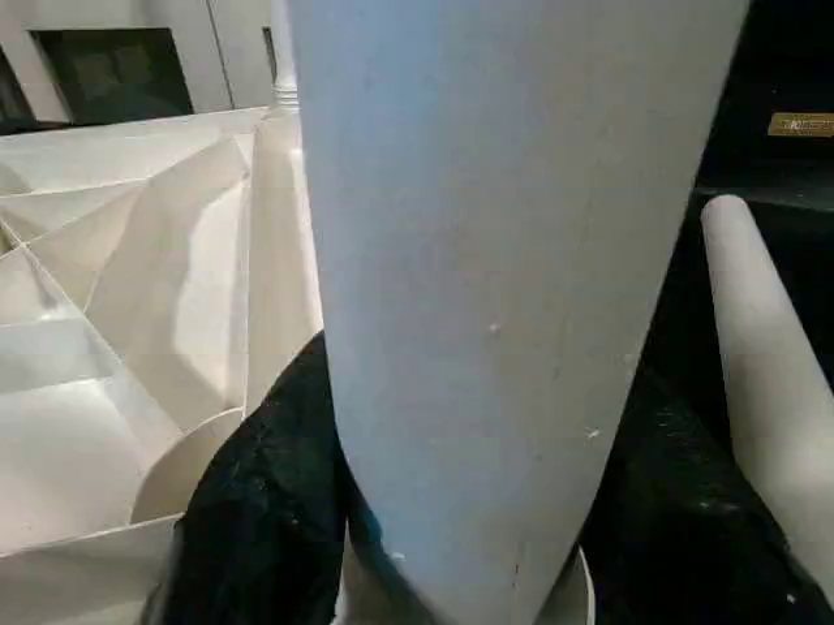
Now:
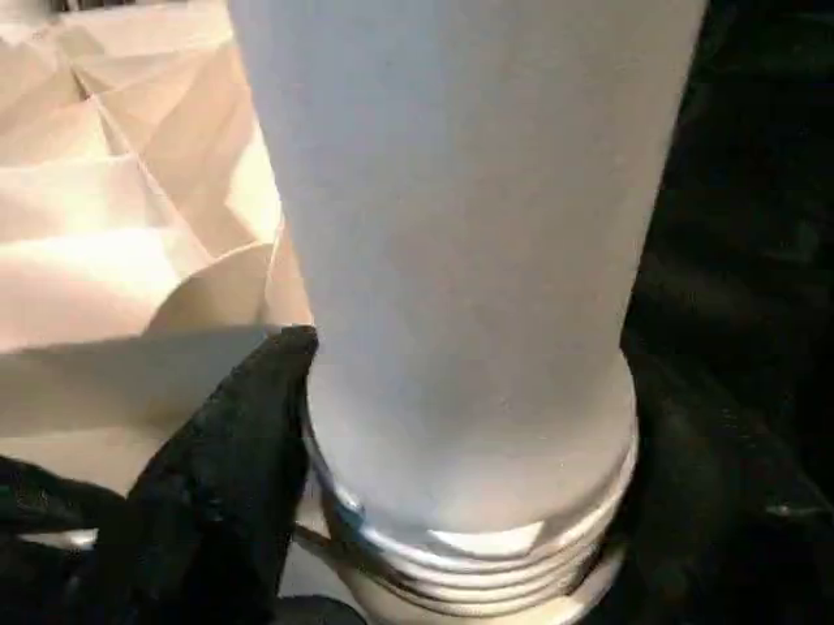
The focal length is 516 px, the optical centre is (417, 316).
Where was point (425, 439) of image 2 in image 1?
out of view
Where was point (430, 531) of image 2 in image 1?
out of view
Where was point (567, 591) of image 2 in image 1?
out of view
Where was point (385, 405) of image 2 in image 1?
out of view
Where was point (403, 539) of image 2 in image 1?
out of view
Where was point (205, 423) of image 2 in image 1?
on the gripper
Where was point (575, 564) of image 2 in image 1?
out of view
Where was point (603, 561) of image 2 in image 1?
out of view
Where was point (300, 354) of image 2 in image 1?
on the gripper
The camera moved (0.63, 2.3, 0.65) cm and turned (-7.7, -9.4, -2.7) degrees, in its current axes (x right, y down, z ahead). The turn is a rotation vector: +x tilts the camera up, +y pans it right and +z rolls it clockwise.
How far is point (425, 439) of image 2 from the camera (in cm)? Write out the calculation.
Same point in image 1: out of view, so can't triangulate
Depth ≈ 6.5 cm
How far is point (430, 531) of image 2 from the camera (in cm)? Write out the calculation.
Same point in image 1: out of view, so can't triangulate
Depth ≈ 7.2 cm
